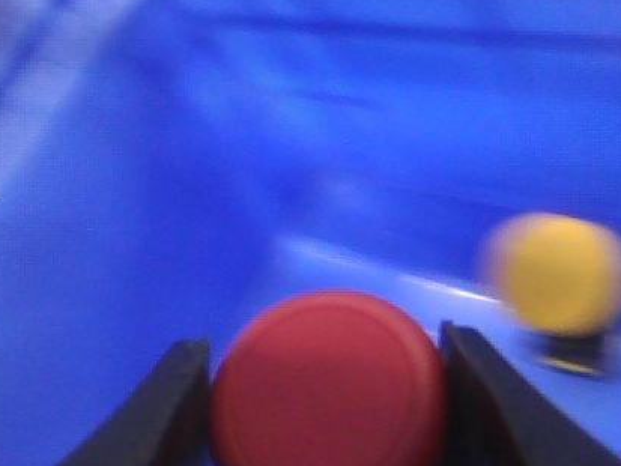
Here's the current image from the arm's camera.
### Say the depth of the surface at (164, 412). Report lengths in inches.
Around 3.6 inches

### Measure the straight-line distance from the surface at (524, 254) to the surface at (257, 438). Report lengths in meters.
Around 0.155 meters

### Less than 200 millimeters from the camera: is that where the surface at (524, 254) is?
No

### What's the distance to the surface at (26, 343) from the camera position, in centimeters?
Around 27.3 centimeters

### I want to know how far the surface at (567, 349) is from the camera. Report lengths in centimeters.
Around 25.5 centimeters

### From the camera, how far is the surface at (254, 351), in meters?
Around 0.108 meters

